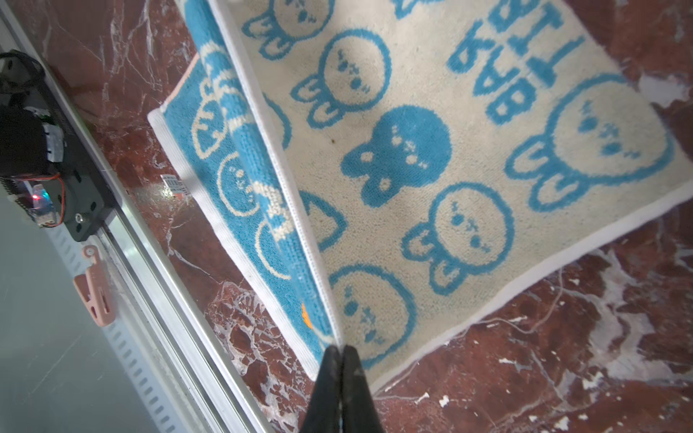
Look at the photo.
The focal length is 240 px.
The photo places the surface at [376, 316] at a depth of 14.4 centimetres.
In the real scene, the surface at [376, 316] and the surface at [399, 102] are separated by 12.1 centimetres, point to point.
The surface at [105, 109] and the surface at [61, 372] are 31.6 centimetres apart.
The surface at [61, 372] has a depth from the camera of 30.9 centimetres.
